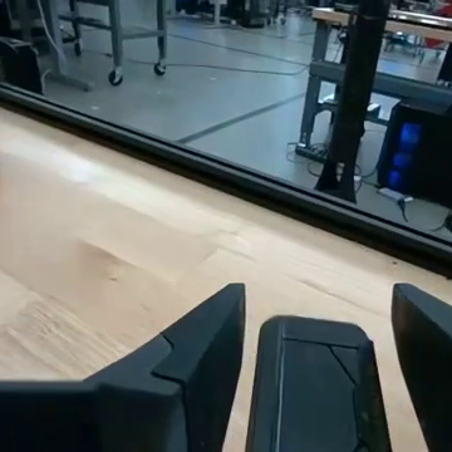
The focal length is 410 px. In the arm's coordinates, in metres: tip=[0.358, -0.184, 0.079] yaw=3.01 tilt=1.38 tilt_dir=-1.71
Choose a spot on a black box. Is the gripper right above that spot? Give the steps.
Black box: at (314, 376)
Spot straight below the gripper: (315, 325)
Error right in the image ~ -0.002 m
Error up in the image ~ -0.016 m
Image right, in the arm's axes = (cos(yaw), sin(yaw)) = (cos(3.01), sin(3.01)) = (-0.991, 0.131)
Image up, in the arm's axes = (-sin(yaw), cos(yaw)) = (-0.131, -0.991)
Move = error right * image right + error up * image up = -0.002 * (-0.991, 0.131) + (-0.016) * (-0.131, -0.991) = (0.004, 0.016) m
Goal = tip + move = (0.358, -0.184) + (0.004, 0.016) = (0.362, -0.168) m
Length of the move = sqrt(0.004**2 + 0.016**2) = 0.016 m
Lined up (within 0.02 m)? 0.016 < 0.02, so yes
